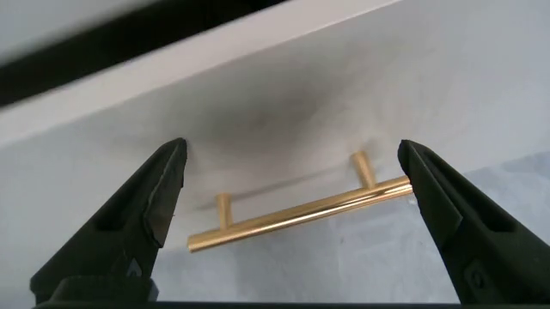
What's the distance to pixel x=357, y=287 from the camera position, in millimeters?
That's 578 millimeters.
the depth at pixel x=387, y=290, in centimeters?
About 56.5 centimeters from the camera.
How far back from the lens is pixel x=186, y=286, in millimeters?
I'd estimate 660 millimeters.
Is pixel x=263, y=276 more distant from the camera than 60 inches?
no
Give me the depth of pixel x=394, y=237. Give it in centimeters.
Depth: 58.5 centimeters.
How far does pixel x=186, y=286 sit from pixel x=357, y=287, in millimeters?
390 millimeters or so.
